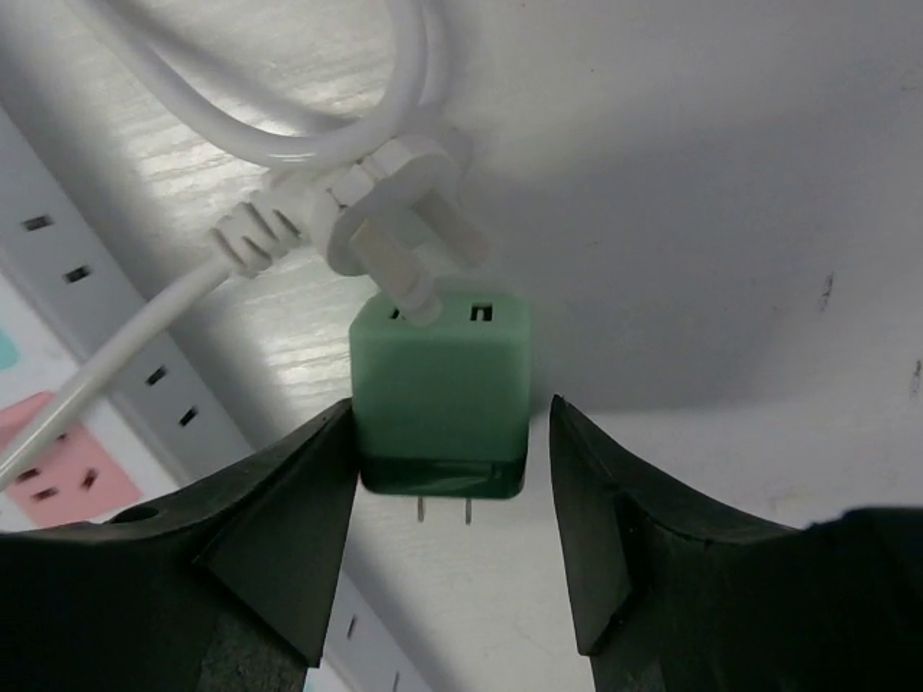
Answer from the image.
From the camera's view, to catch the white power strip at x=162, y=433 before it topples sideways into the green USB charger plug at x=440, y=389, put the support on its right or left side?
Right

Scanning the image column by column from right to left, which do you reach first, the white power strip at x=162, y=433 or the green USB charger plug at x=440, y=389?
The green USB charger plug

